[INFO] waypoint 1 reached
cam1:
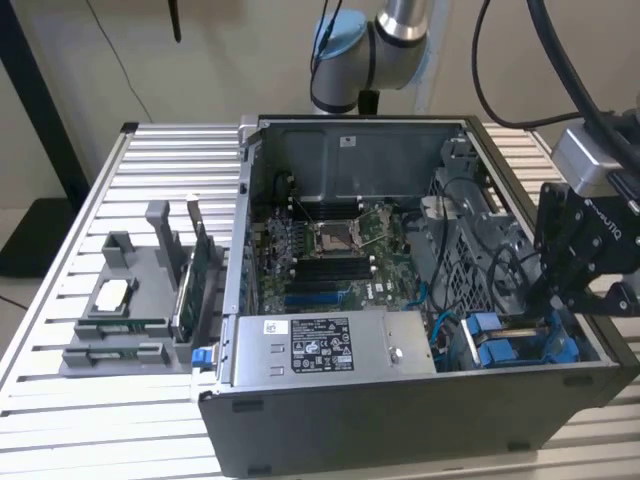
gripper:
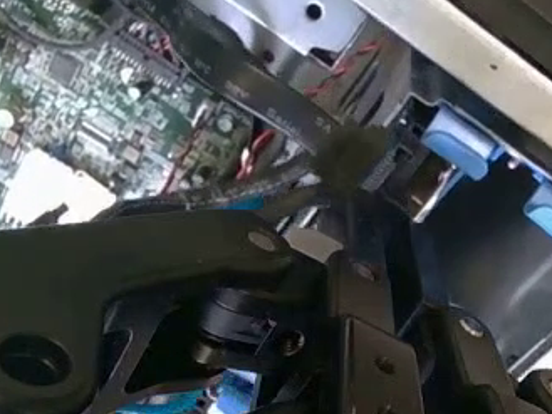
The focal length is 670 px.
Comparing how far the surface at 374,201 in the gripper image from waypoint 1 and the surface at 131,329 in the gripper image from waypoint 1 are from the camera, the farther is the surface at 374,201 in the gripper image from waypoint 1.
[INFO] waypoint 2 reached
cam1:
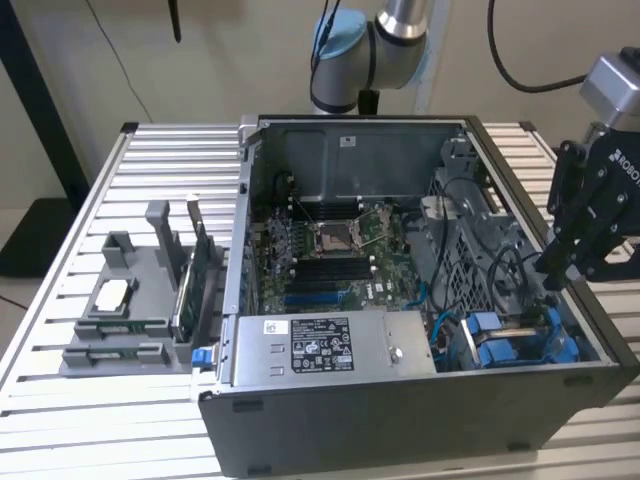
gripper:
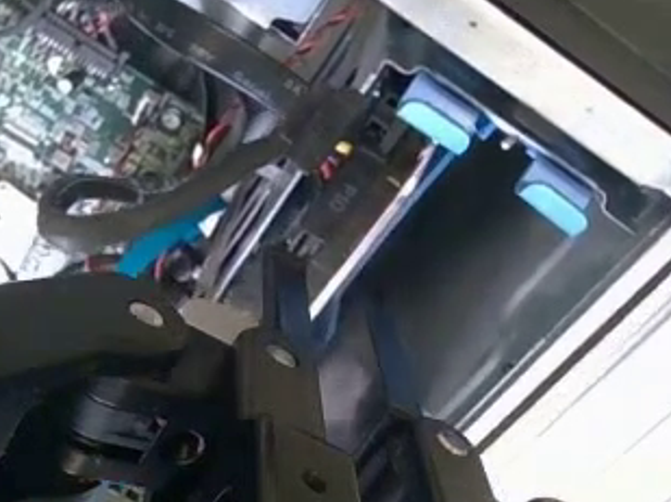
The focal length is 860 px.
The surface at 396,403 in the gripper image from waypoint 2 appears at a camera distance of 13 cm.
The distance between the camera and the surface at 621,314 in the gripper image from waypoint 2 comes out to 19 cm.
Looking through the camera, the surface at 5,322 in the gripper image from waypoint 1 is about 7 cm away.
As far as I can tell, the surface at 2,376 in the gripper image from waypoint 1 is 7 cm from the camera.
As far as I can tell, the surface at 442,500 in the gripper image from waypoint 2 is 11 cm from the camera.
